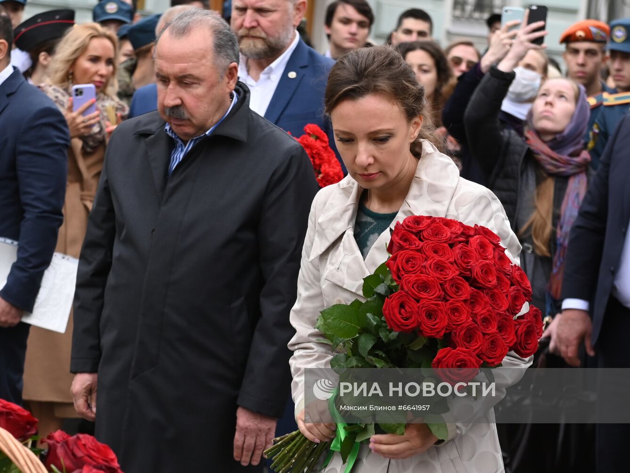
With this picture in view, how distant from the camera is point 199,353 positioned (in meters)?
6.90

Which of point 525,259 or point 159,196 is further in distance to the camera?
point 525,259

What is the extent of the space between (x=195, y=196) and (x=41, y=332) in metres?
4.55

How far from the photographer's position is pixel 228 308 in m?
6.91

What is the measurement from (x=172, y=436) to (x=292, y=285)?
0.69m

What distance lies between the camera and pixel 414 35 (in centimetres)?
1633

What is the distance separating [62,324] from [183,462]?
2189mm

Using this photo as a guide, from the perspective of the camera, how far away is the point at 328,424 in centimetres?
538

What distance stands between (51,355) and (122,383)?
429 centimetres

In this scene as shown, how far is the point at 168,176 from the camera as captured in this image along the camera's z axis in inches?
281

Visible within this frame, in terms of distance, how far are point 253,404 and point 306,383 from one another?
1.13m

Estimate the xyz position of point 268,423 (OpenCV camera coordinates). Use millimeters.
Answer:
(-167, 667, 6902)

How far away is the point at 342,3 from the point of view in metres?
14.8

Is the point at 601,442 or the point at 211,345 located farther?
the point at 601,442

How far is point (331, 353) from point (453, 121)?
236 inches

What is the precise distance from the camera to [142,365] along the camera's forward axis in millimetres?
6941

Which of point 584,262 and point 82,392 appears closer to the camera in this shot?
point 82,392

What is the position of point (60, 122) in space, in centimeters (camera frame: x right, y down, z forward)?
(-119, -53, 904)

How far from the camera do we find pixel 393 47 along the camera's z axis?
20.0 ft

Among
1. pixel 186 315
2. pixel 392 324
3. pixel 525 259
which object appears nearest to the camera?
pixel 392 324

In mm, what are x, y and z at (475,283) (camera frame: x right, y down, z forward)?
(407, 119, 4911)

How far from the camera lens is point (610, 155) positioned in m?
9.06

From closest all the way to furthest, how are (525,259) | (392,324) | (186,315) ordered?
(392,324) < (186,315) < (525,259)
